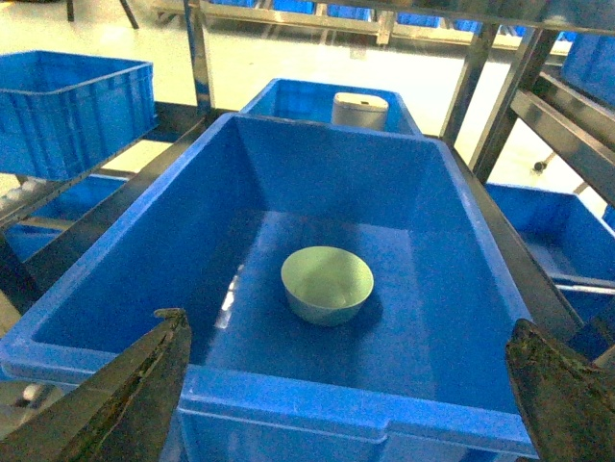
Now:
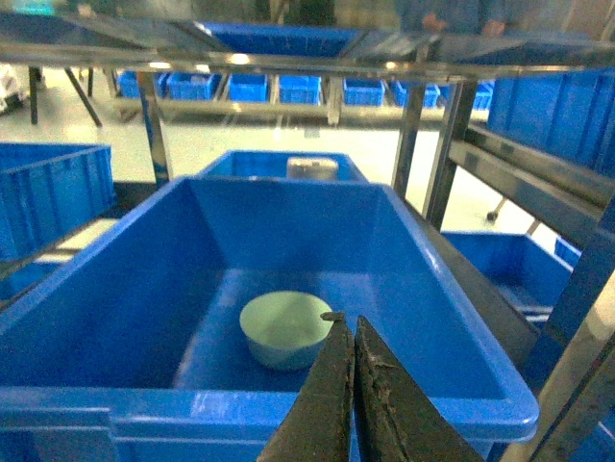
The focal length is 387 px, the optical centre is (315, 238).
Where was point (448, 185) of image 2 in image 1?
[503, 137]
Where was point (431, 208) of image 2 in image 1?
[481, 160]
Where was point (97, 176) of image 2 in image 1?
[140, 96]
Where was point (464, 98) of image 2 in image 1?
[542, 41]
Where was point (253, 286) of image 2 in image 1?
[292, 231]
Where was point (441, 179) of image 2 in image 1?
[497, 130]
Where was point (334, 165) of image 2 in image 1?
[384, 106]
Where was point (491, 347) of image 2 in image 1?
hidden
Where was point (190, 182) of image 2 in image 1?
[237, 121]
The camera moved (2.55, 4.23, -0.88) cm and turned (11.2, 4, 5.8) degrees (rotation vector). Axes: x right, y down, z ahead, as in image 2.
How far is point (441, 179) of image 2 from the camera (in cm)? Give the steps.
Same point in image 1: (497, 130)
Lens distortion: small
With the camera's turn undone = (497, 130) rotated by (-11.2, -4, -5.8) degrees = (452, 195)
Shift in y = 195 - 179 = 16 px
Pixels from centre = 195 - 238 = -43 px
Depth = (focal length * move down - pixels from centre * move ahead) / shift = (387 * 4.23 - (-43) * (-0.88)) / 16 = (1637.01 - 37.84) / 16 = 1599.17 / 16 = 99.9 cm
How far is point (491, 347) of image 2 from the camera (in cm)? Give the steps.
Same point in image 1: hidden, so can't triangulate
Depth by eye ≈ 26.8 cm
